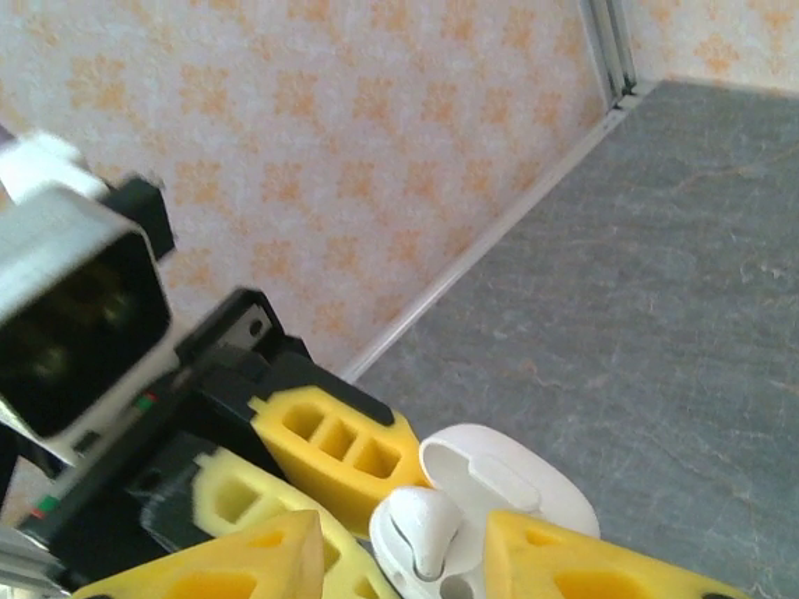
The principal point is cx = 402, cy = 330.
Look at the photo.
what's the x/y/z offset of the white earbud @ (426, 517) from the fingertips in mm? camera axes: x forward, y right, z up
[26, 5, -6]
